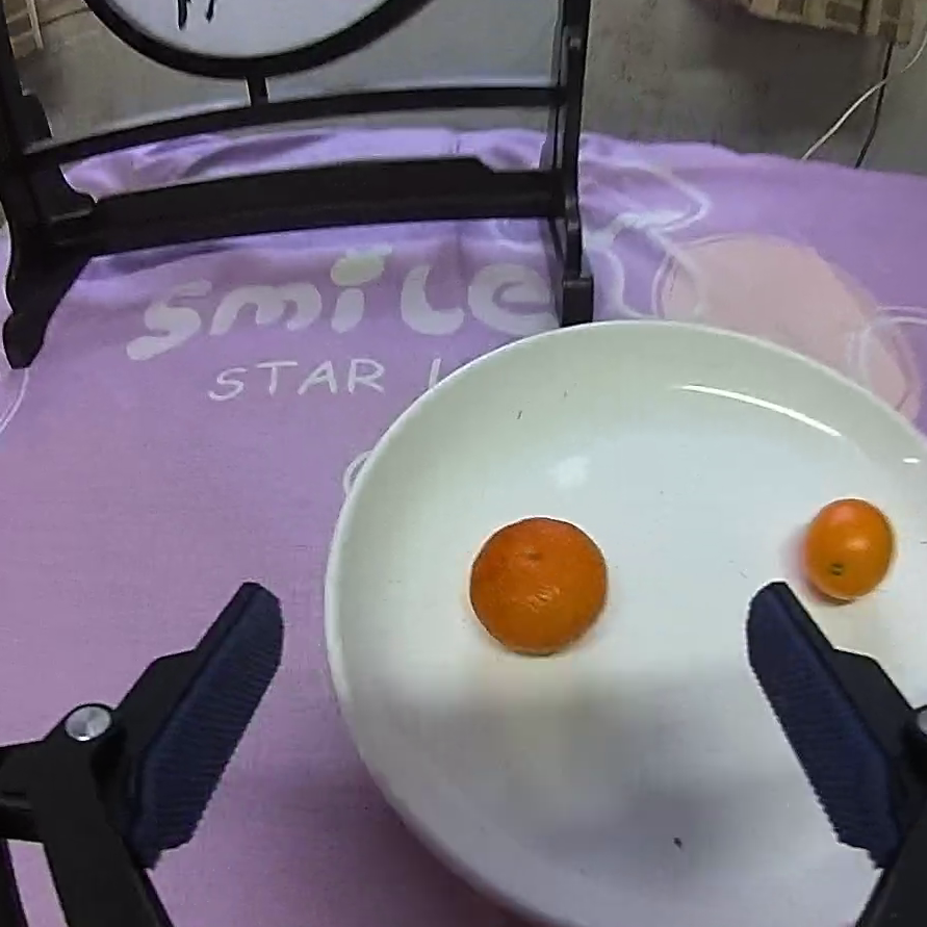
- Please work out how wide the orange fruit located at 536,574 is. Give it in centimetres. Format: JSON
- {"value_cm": 4.4}
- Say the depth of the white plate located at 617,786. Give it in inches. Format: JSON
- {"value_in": 6.9}
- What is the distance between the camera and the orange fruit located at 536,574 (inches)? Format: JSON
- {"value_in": 7.5}
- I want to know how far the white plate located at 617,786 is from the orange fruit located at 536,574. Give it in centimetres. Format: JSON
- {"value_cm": 7.4}
